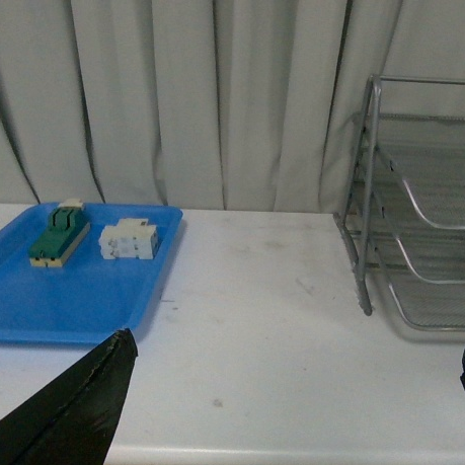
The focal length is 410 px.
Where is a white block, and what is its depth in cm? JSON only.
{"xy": [127, 240], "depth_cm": 59.4}
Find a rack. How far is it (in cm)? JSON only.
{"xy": [368, 203], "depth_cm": 52.3}
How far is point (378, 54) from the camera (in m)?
0.580
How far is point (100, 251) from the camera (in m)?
0.616
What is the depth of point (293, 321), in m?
0.495
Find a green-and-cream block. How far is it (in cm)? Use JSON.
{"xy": [59, 238], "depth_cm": 60.4}
